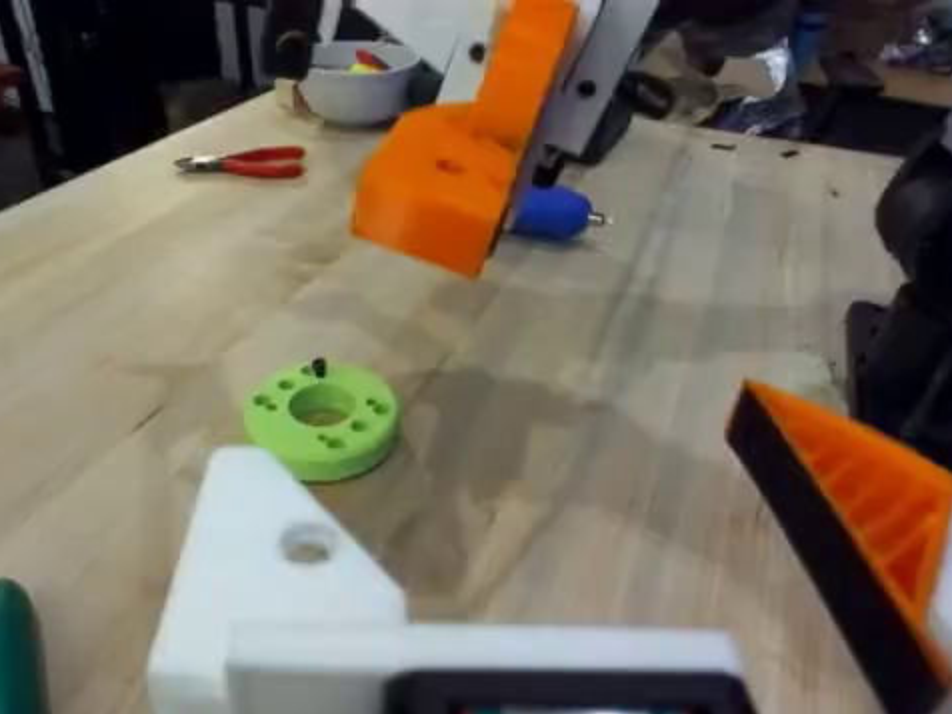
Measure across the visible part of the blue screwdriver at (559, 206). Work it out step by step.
True span ≈ 4.5 cm
Endpoints: (559, 187), (559, 241)
Apparent span = 241 − 187 = 54 px
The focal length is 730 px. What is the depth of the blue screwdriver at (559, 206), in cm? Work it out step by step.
Distance from the camera = focal length × true span / apparent span = 730 × 4.5 / 54 = 60.8 cm
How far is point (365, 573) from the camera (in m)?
0.131
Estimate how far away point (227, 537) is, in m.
0.134
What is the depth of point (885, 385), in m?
0.431
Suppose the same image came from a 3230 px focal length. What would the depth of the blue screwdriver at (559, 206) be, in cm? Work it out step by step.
Distance from the camera = focal length × true span / apparent span = 3230 × 4.5 / 54 = 269.2 cm
